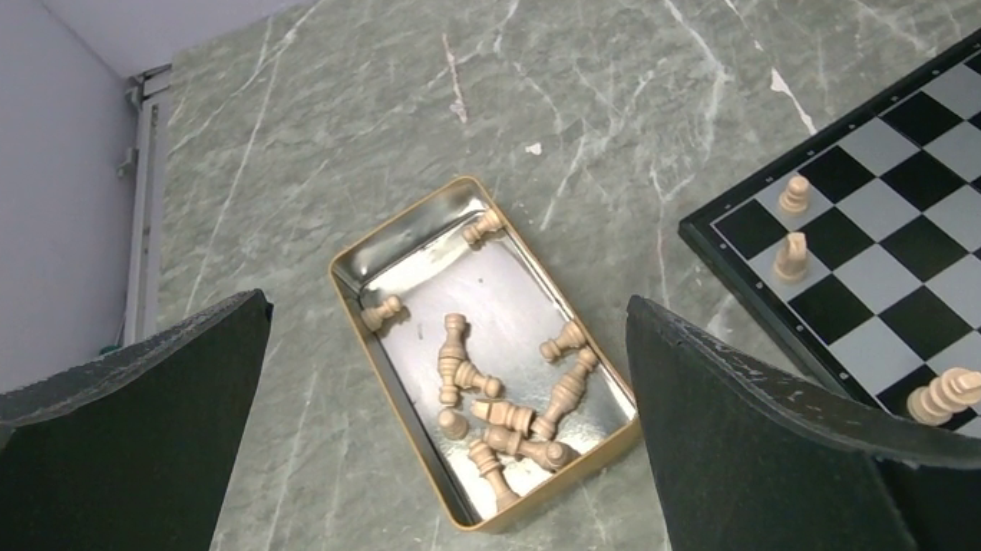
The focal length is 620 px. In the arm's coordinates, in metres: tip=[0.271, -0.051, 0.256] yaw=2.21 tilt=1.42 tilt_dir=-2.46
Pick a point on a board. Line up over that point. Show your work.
Board: at (938, 224)
Where the gripper would land: (558, 464)
Offset right in the picture ≈ 0.221 m
Offset up in the picture ≈ 0.123 m
Picture right, in the arm's axes = (cos(yaw), sin(yaw)) = (cos(2.21), sin(2.21)) = (-0.597, 0.803)
Picture up, in the arm's axes = (-sin(yaw), cos(yaw)) = (-0.803, -0.597)
Move = offset right × picture right + offset up × picture up = 0.221 × (-0.597, 0.803) + 0.123 × (-0.803, -0.597) = (-0.231, 0.104) m
Target = tip + move = (0.271, -0.051) + (-0.231, 0.104) = (0.040, 0.053) m
Length of the move = √((-0.231)² + 0.104²) = 0.253 m
Lined up already (within 0.02 m)? 0.253 ≥ 0.02, so no
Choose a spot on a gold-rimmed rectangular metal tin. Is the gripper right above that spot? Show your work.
Gold-rimmed rectangular metal tin: at (486, 281)
Where the gripper would land: (558, 464)
Offset right in the picture ≈ -0.047 m
Offset up in the picture ≈ 0.127 m
Picture right, in the arm's axes = (cos(yaw), sin(yaw)) = (cos(2.21), sin(2.21)) = (-0.597, 0.803)
Picture up, in the arm's axes = (-sin(yaw), cos(yaw)) = (-0.803, -0.597)
Move = offset right × picture right + offset up × picture up = -0.047 × (-0.597, 0.803) + 0.127 × (-0.803, -0.597) = (-0.074, -0.114) m
Target = tip + move = (0.271, -0.051) + (-0.074, -0.114) = (0.197, -0.165) m
Length of the move = √((-0.074)² + (-0.114)²) = 0.136 m
Lined up (within 0.02 m)? 0.136 ≥ 0.02, so no
